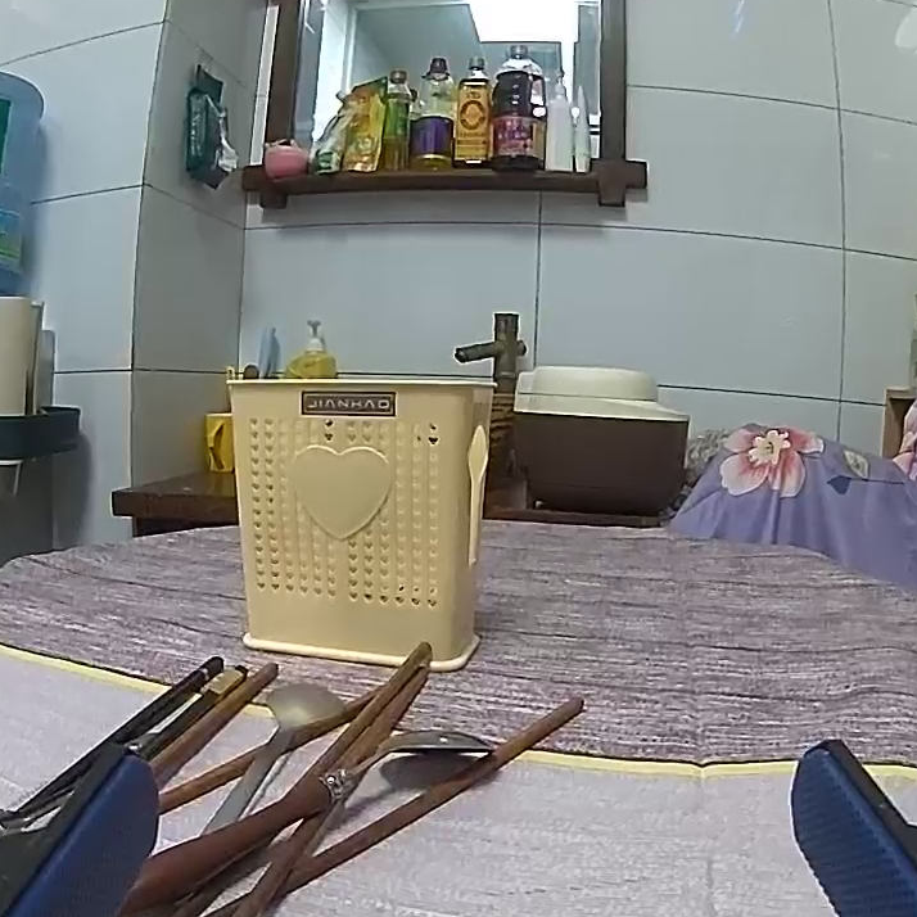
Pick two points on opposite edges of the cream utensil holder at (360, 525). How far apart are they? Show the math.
Actual span ≈ 13.5 cm
Edge pixels: (239, 521), (479, 526)
Span in pixels = √((479 - 239)² + (526 - 521)²) = 240 px
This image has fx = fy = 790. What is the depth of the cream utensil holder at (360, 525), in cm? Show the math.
Depth = focal length · actual span / span in pixels = 790 · 13.5 / 240 = 44.4 cm
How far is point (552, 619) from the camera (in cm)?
51.9
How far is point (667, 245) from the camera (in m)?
1.38
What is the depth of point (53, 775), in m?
0.28
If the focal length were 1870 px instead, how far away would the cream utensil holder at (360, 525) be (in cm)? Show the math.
Depth = focal length · actual span / span in pixels = 1870 · 13.5 / 240 = 105.2 cm
